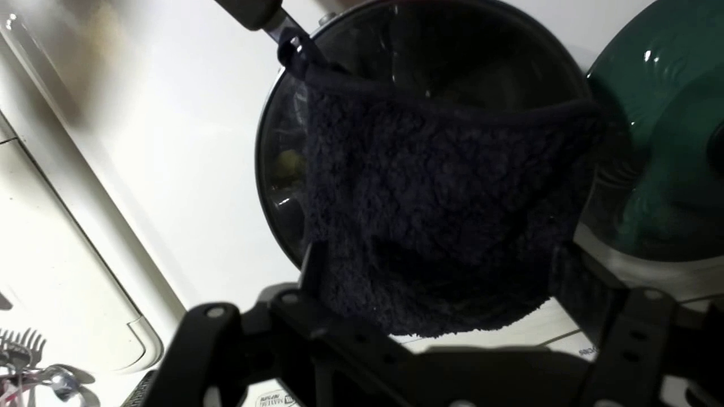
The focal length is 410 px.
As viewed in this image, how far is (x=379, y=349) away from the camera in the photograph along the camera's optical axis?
0.087 metres

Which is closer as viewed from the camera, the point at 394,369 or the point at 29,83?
the point at 394,369

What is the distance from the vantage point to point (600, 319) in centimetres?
12.9

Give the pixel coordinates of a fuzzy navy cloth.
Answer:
(446, 169)

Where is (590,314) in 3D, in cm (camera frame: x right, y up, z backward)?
(7.3, -3.5, -13.3)

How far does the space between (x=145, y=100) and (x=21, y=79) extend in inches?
3.99

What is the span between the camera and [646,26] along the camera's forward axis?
30.0 centimetres

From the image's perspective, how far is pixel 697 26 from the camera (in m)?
0.292

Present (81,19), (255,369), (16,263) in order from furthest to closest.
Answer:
(16,263), (81,19), (255,369)

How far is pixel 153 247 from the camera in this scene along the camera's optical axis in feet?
1.336

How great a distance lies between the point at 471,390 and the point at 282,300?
5.7 cm

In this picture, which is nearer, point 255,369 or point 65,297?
point 255,369

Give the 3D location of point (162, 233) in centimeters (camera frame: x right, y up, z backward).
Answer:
(-19.3, -2.7, -40.0)

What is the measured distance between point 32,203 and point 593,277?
1.471 ft

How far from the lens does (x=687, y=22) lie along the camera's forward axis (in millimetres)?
293

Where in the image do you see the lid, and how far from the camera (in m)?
(673, 78), 0.308 m

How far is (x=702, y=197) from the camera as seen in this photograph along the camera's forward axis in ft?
1.129

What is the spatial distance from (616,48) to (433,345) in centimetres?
31.7

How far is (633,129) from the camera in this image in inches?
12.95
